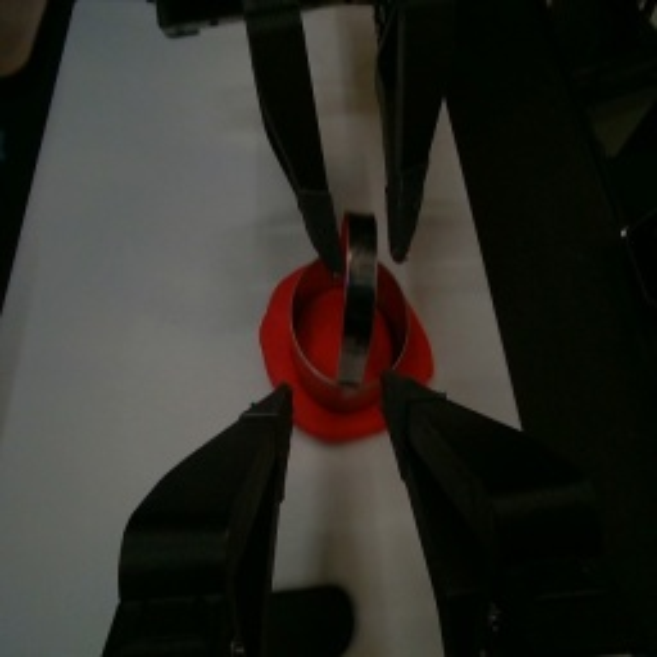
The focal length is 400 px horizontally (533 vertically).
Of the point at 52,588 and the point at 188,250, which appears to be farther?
the point at 188,250

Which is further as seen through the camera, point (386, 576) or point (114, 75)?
point (114, 75)

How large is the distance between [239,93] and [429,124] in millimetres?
170

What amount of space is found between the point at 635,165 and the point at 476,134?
0.366 feet

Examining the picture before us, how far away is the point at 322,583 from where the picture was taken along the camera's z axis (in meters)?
0.17

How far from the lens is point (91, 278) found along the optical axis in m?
0.22

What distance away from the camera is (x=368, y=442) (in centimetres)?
19.6

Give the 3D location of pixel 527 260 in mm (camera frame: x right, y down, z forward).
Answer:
(120, -31, 241)

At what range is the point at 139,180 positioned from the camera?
24.4cm

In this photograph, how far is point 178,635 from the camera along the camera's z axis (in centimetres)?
6.6

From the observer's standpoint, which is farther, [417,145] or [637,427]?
[637,427]

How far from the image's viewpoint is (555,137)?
0.28 m

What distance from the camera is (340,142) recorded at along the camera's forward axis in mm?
266

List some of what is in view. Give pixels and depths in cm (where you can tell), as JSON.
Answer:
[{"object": "cutter", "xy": [347, 322]}, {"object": "dough", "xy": [306, 388], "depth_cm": 19.2}]

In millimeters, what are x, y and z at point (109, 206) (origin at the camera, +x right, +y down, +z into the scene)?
(-130, -55, 236)

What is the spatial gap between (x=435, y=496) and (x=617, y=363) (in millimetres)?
168

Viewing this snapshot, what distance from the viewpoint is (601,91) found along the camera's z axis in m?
0.30

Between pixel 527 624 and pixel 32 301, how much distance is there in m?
0.24
